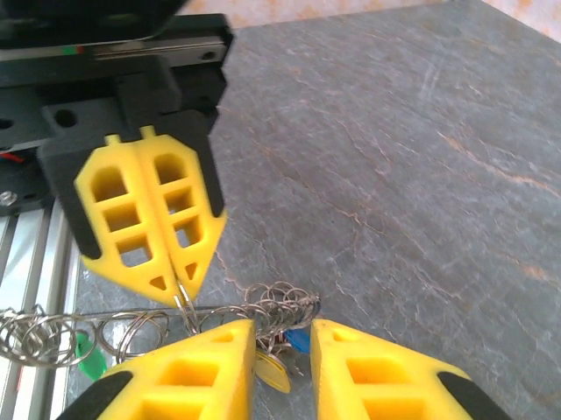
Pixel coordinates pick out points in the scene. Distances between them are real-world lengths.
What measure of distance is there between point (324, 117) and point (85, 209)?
34.8cm

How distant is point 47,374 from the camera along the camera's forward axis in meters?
0.233

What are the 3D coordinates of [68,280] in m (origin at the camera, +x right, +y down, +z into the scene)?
(-0.177, 0.060, 0.279)

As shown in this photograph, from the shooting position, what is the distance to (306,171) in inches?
14.03

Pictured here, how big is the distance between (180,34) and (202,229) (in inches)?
2.92

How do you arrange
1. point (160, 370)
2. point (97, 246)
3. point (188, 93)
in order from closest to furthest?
point (160, 370) → point (97, 246) → point (188, 93)

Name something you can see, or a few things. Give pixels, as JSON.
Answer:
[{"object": "green tag", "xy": [86, 349]}, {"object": "ring wire", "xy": [129, 314]}, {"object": "yellow tag", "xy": [273, 374]}]

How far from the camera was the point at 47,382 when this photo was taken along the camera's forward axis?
0.756ft

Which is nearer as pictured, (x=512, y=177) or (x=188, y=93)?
(x=188, y=93)

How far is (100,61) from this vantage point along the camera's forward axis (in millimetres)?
111

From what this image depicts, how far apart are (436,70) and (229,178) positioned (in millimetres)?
352

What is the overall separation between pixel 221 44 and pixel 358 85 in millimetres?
364

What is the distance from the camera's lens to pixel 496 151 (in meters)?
0.375

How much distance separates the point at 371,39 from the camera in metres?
0.557

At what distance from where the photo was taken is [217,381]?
0.061 meters

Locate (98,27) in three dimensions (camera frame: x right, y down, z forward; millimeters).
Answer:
(-51, -50, 94)

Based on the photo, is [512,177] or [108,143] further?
[512,177]

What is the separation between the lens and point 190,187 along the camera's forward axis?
0.125 m
